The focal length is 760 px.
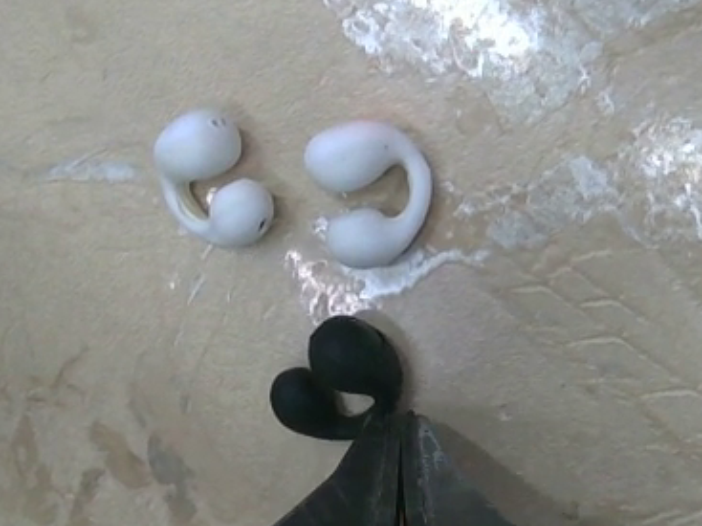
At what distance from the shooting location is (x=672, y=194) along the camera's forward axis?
133mm

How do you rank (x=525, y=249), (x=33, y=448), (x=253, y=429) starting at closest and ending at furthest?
(x=525, y=249), (x=253, y=429), (x=33, y=448)

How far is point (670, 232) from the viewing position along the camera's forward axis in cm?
13.3

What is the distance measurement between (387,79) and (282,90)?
0.074ft

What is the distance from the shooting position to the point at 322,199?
0.156 meters

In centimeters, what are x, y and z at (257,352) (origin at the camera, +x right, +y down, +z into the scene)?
(-2.0, 1.9, 16.1)

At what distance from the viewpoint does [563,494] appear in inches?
5.47

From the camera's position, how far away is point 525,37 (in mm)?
142

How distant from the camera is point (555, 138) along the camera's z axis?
0.140 metres

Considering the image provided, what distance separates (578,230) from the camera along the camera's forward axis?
13.8cm

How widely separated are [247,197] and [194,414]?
5.1 cm

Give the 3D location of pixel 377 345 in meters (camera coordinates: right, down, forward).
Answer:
(0.005, 0.016, 0.147)

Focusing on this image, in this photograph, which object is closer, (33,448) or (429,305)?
(429,305)

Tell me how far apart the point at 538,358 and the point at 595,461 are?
22 mm

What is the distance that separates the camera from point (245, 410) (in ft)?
0.533

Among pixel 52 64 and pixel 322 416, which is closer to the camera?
pixel 322 416

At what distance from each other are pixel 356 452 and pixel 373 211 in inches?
1.91

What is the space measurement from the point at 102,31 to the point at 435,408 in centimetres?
11.0

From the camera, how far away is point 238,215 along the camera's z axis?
0.152m

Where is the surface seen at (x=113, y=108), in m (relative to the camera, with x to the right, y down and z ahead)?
(-0.052, -0.034, 0.174)

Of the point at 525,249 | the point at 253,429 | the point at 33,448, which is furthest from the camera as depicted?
the point at 33,448

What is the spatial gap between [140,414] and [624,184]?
115 mm

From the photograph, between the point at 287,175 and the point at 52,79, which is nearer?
the point at 287,175
